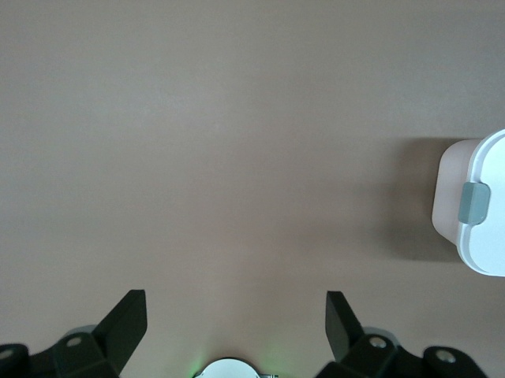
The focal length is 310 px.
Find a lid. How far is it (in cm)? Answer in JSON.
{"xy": [481, 232], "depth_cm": 47.5}
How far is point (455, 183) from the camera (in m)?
0.519
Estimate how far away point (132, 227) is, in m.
0.654
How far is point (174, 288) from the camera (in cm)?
67.6
